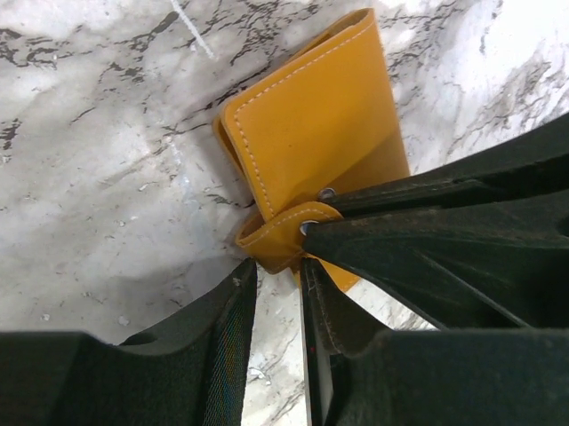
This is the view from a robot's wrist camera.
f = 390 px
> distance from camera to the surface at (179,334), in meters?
0.077 m
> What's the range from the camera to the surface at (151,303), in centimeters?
13.6 cm
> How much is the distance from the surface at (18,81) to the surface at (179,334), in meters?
0.072 m
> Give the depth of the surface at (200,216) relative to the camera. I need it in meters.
0.137 m
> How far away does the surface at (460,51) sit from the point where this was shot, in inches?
8.0 in
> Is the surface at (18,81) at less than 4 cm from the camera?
no
